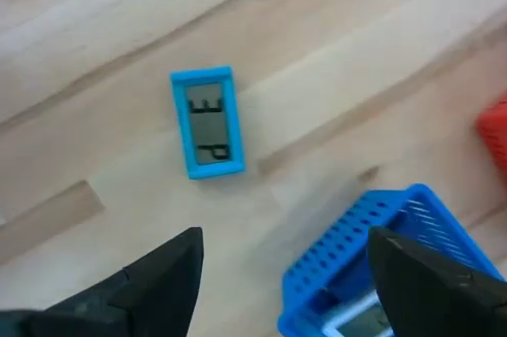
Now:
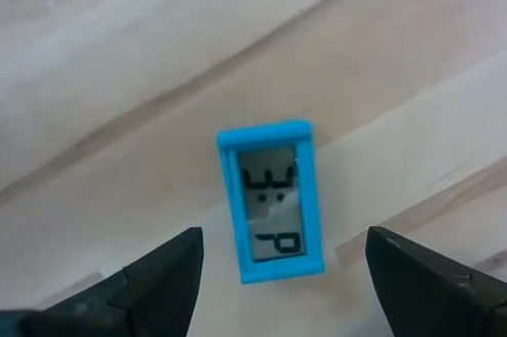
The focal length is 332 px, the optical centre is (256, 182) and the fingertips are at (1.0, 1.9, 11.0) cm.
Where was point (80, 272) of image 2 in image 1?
[71, 179]
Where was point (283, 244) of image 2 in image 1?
[217, 153]
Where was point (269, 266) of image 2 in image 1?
[208, 167]
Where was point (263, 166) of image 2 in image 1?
[202, 97]
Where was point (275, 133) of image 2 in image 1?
[208, 73]
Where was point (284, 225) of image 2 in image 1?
[217, 139]
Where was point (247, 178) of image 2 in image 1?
[191, 105]
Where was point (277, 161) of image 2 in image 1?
[211, 93]
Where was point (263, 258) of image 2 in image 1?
[204, 162]
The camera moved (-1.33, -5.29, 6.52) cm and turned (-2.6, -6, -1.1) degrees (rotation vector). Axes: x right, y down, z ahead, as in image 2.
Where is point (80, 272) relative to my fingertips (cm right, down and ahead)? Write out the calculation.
Same point in image 1: (71, 179)
Lens distortion: small
Without the rotation = (71, 179) rotated by (2.6, 6, 1.1) degrees = (114, 161)
Disparity in y = 161 - 272 = -111 px
Pixels from centre = 161 - 182 = -21 px
Depth = (focal length * move down - pixels from centre * move ahead) / disparity = (332 * (-5.29) - (-21) * 6.52) / (-111) = (-1756.28 - (-136.92)) / (-111) = -1619.36 / (-111) = 14.6 cm
Right of the camera ≈ -7.9 cm
Down from the camera ≈ 4.0 cm
Offset = (right, down, depth) - fingertips = (-7.9, 4.0, 14.6) - (1.0, 1.9, 11.0) = (-8.9, 2.1, 3.6) cm
Between the fingers? no
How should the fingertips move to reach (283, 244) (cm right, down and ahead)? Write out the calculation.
Same point in image 1: (217, 153)
Lens distortion: small
Without the rotation = (217, 153) rotated by (2.6, 6, 1.1) degrees = (253, 138)
Disparity in y = 138 - 244 = -106 px
Pixels from centre = 138 - 182 = -44 px
Depth = (focal length * move down - pixels from centre * move ahead) / disparity = (332 * (-5.29) - (-44) * 6.52) / (-106) = (-1756.28 - (-286.88)) / (-106) = -1469.4 / (-106) = 13.9 cm
Right of the camera = (x - centre x) * depth / focal length = (283 - 256) * 13.9 / 332 = 1.1 cm
Down from the camera = (y - centre y) * depth / focal length = (244 - 182) * 13.9 / 332 = 2.6 cm
Offset = (right, down, depth) - fingertips = (1.1, 2.6, 13.9) - (1.0, 1.9, 11.0) = (0.1, 0.7, 2.9) cm
Between the fingers? no
